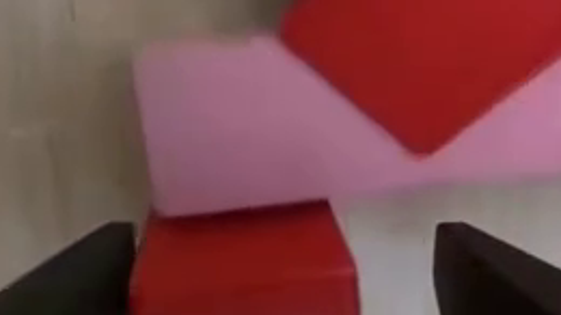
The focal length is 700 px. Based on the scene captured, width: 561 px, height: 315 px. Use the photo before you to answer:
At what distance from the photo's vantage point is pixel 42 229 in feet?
0.370

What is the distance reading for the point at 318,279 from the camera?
89mm

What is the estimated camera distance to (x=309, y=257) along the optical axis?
0.301 feet

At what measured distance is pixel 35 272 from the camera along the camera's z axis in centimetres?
8.2

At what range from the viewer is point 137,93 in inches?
3.66

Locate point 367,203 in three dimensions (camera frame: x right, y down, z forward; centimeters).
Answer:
(1.4, 0.8, 11.7)

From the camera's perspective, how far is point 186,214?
100mm

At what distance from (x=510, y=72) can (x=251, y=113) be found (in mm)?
34

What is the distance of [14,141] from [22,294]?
0.129 feet

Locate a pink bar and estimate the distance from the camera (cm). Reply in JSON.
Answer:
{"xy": [249, 130], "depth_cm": 9.6}

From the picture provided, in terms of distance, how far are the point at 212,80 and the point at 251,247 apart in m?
0.023

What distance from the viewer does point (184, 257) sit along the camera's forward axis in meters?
0.094

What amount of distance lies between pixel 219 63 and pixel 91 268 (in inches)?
1.23

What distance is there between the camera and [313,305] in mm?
90

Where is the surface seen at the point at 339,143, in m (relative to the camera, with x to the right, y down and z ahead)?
(0.008, -0.002, 0.098)
